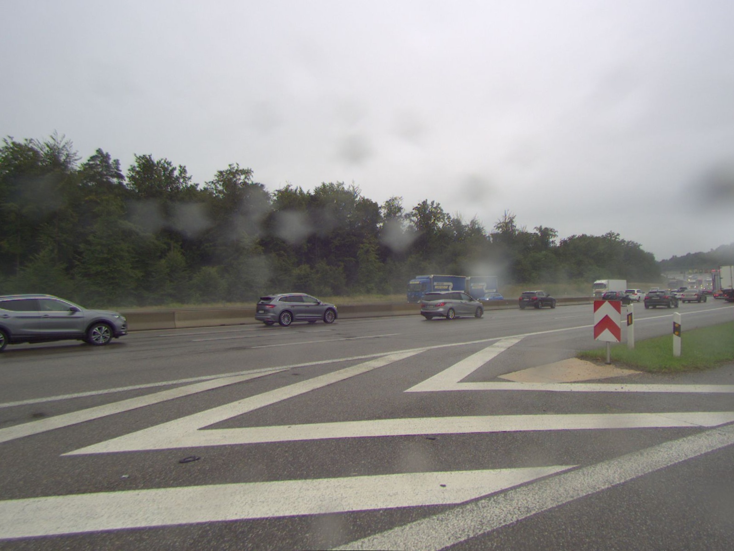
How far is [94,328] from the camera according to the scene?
13837 mm

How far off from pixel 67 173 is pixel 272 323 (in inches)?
2748

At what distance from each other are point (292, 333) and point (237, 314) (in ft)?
32.9

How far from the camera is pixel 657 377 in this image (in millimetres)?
7995

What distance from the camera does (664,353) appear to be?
8.60 metres

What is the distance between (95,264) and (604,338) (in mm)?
64531

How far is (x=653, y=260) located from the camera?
8496 millimetres

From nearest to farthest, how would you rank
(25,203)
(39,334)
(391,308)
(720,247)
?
(720,247), (39,334), (391,308), (25,203)

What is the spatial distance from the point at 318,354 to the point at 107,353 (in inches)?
209

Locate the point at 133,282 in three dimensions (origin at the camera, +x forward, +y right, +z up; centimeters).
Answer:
(6712, -3515, -100)

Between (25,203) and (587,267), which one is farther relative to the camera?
(25,203)

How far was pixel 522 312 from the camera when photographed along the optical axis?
30.3 feet

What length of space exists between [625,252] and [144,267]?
71.1m

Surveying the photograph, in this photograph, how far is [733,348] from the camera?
33.7 ft

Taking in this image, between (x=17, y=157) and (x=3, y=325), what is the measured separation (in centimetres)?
7609

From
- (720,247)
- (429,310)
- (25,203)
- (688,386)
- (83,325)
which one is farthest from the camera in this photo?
(25,203)

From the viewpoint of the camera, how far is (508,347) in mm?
10109

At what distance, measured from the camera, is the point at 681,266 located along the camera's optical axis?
8.45 m

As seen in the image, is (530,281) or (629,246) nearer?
(629,246)

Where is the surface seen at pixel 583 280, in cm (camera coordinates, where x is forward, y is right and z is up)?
(893, 423, -9)

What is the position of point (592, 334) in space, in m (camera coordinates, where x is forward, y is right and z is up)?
(8.86, 4.38, -1.10)

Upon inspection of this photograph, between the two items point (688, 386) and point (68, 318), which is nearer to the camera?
point (688, 386)

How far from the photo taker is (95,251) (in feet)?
193
